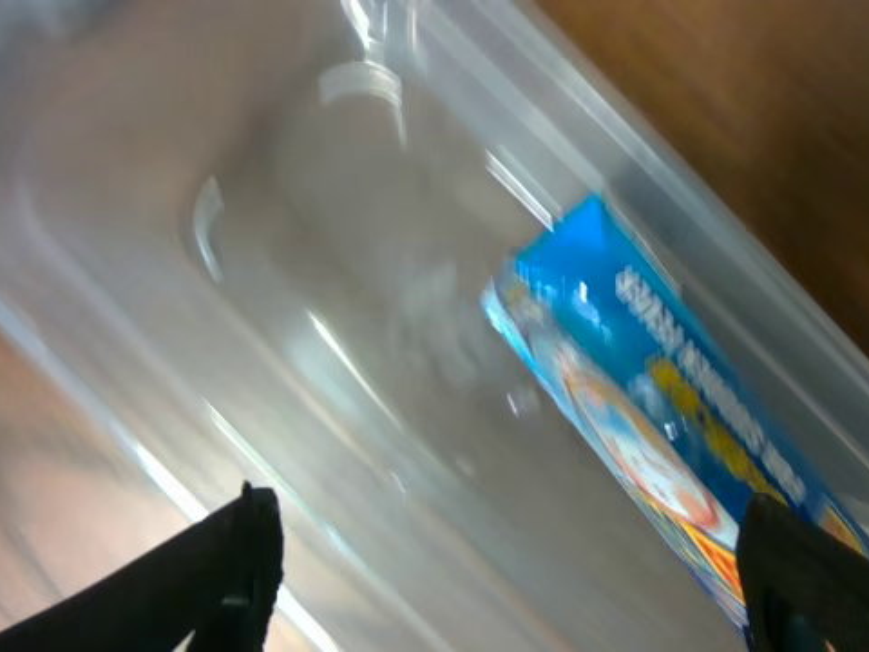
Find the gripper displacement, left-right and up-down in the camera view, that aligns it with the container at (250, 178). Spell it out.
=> ten centimetres to the left, then three centimetres up
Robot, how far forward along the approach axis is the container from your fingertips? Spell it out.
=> sixteen centimetres
